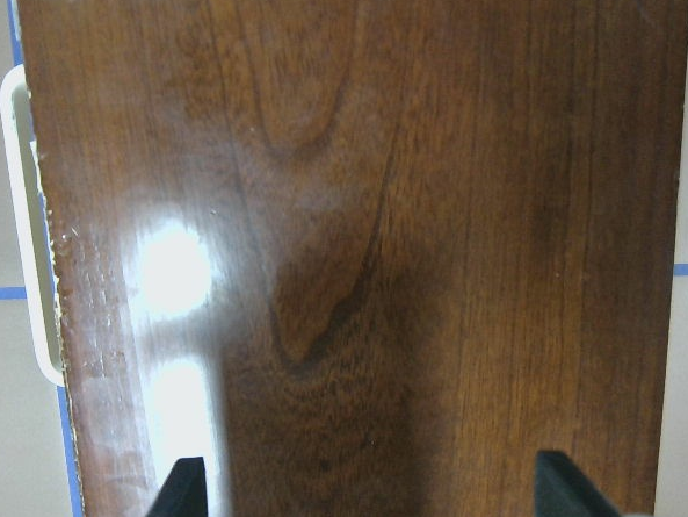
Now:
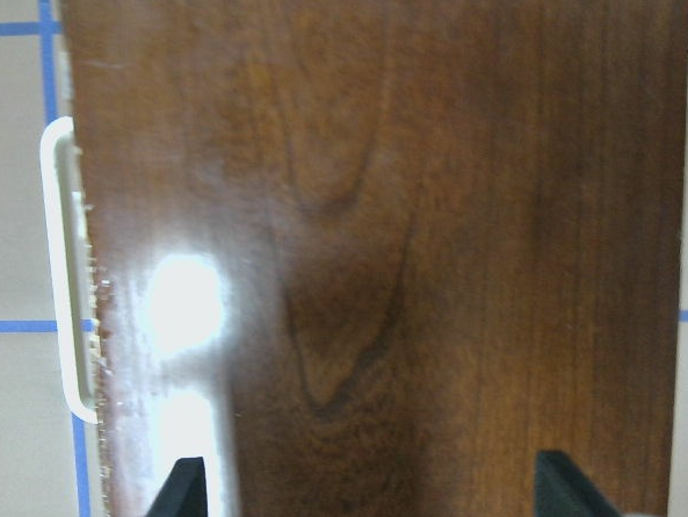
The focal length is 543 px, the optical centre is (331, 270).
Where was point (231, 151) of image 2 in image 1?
[192, 90]
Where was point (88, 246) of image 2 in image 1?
[44, 199]
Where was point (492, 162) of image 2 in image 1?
[474, 98]
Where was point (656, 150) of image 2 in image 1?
[650, 83]
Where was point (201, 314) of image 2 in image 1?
[167, 268]
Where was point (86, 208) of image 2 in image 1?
[39, 157]
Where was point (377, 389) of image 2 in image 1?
[356, 344]
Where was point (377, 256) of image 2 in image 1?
[353, 203]
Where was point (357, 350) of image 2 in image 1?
[334, 303]
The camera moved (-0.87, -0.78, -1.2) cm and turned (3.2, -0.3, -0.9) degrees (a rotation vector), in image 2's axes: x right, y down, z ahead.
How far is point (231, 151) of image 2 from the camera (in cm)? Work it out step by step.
In image 1: (192, 90)
Lens distortion: small
Corrected for the turn = (192, 90) rotated by (-3.2, 0.3, 0.9) degrees = (200, 121)
Disparity in x = 200 - 231 = -31 px
Pixels from centre = 200 - 331 = -131 px
Depth = (focal length × move right - pixels from centre × move ahead) / disparity = (543 × (-0.87) - (-131) × (-1.2)) / (-31) = (-472.41 - 157.2) / (-31) = -629.61 / (-31) = 20.3 cm
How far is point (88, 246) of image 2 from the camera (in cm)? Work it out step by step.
In image 1: (44, 199)
Lens distortion: small
Corrected for the turn = (44, 199) rotated by (-3.2, 0.3, 0.9) degrees = (50, 225)
Disparity in x = 50 - 88 = -38 px
Pixels from centre = 50 - 331 = -281 px
Depth = (focal length × move right - pixels from centre × move ahead) / disparity = (543 × (-0.87) - (-281) × (-1.2)) / (-38) = (-472.41 - 337.2) / (-38) = -809.61 / (-38) = 21.3 cm
